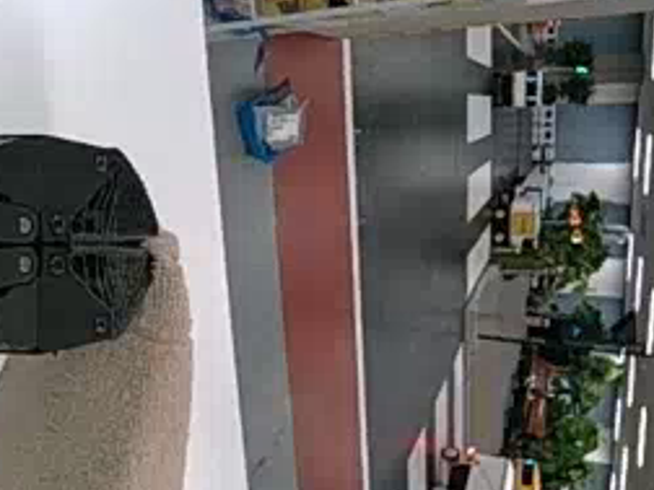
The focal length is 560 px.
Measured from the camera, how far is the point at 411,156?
167.72 inches

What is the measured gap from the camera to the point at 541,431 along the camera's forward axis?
33.556 feet

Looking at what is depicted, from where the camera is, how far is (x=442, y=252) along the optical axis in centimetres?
530.3

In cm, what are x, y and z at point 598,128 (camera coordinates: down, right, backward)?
(-267.5, 621.4, -1260.6)

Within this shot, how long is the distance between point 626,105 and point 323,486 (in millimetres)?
12370

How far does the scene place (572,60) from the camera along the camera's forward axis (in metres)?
12.646

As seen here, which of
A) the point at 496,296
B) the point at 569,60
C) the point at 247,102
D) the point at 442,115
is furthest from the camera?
the point at 569,60

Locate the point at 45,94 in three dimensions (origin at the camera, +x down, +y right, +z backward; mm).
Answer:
(-99, -185, -373)

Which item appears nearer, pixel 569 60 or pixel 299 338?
pixel 299 338

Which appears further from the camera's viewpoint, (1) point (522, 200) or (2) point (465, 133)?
(1) point (522, 200)

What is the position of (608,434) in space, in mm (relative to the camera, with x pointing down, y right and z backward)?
(3654, 5426, -10586)

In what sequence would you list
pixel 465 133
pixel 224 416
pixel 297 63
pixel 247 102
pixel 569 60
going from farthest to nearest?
pixel 569 60 → pixel 465 133 → pixel 297 63 → pixel 247 102 → pixel 224 416

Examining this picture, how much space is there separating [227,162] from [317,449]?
68.07 inches

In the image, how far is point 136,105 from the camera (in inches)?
17.61

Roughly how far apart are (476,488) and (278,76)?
433.9cm

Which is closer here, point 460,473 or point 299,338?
point 299,338

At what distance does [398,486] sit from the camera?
4223 mm

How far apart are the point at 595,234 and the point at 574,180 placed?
4.164 meters

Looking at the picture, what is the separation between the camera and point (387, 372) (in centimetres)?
390.8

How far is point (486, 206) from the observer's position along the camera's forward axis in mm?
7814

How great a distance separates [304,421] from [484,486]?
3068mm

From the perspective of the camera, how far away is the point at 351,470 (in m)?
3.368

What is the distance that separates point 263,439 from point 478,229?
5448 mm
